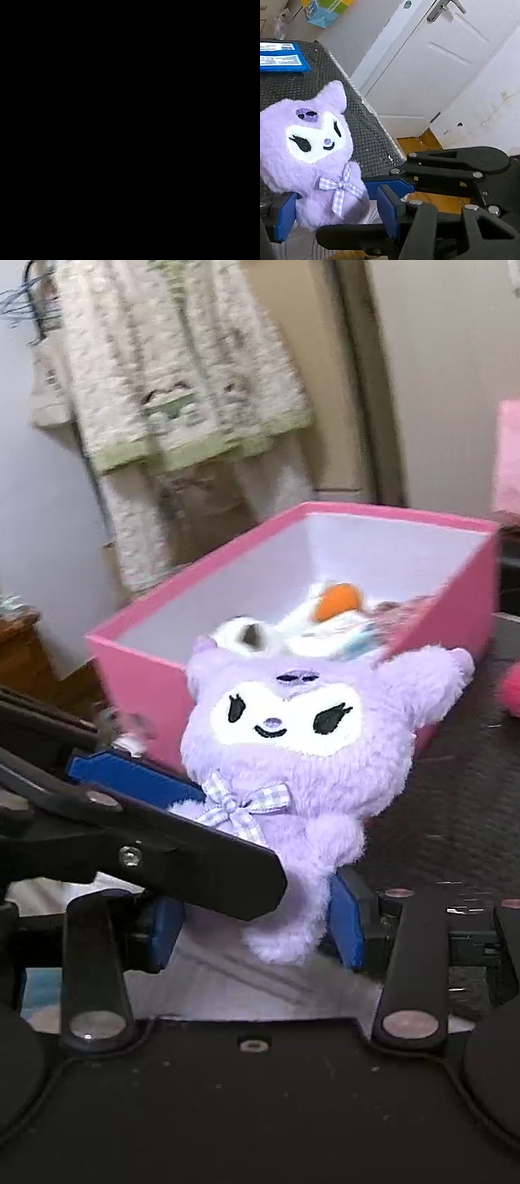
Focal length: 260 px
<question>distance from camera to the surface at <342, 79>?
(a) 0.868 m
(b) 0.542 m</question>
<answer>(b) 0.542 m</answer>
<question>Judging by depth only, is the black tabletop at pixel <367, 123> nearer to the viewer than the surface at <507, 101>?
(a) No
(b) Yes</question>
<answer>(b) Yes</answer>
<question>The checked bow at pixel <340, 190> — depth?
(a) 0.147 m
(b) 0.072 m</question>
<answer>(a) 0.147 m</answer>
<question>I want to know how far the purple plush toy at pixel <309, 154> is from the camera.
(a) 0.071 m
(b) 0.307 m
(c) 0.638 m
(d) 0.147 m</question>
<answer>(d) 0.147 m</answer>
